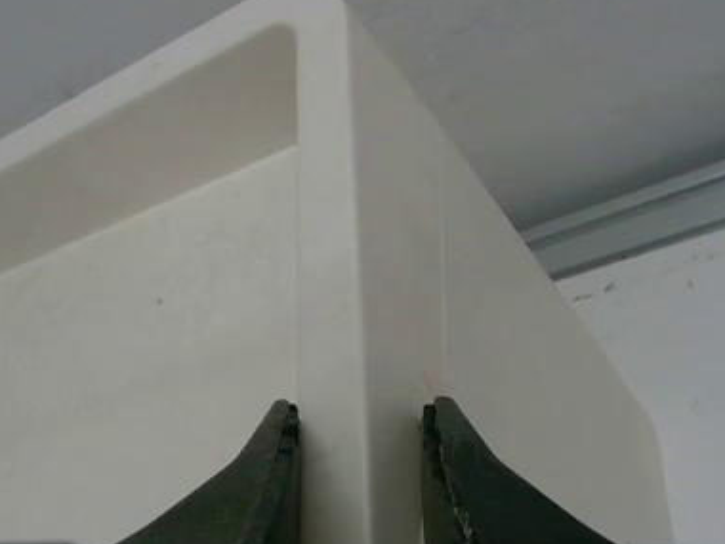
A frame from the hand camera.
[INFO] front-most of the surface at column 165, row 182, the surface at column 460, row 31: the surface at column 165, row 182
[INFO] the surface at column 153, row 369 distance from the surface at column 248, row 42: 0.093m
[INFO] point-to-point distance the surface at column 165, row 182–the surface at column 689, row 504: 0.269m
[INFO] closest to lens, the surface at column 405, row 104 or the surface at column 703, row 378: the surface at column 405, row 104
[INFO] distance from the surface at column 703, row 378 to the surface at column 405, row 104: 0.255m
